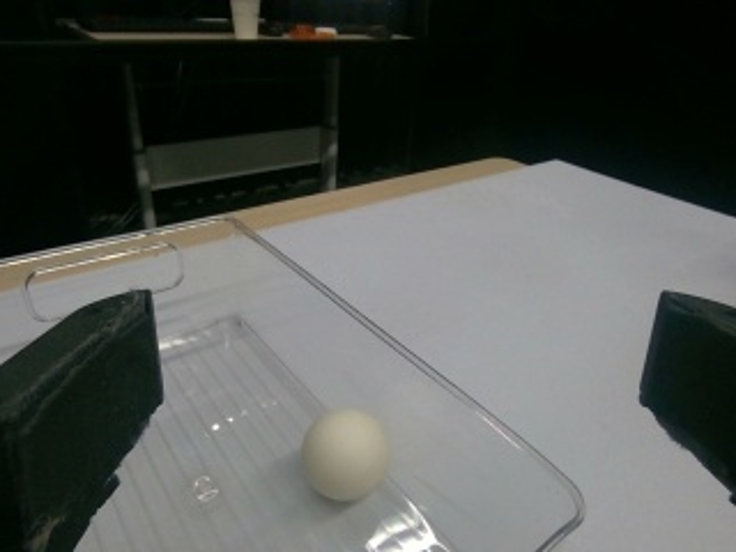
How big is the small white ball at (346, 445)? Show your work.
Real span ≈ 3.9 cm
Opposite edges: (346, 410), (346, 502)
Apparent span = 502 - 410 = 92 px
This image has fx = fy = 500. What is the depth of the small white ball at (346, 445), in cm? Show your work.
Distance = focal length × real span / apparent span = 500 × 3.9 / 92 = 21.2 cm
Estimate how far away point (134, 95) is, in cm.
148.7
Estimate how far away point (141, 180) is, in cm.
159.6
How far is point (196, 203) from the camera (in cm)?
216.4
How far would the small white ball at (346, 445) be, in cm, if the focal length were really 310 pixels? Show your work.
Distance = focal length × real span / apparent span = 310 × 3.9 / 92 = 13.1 cm
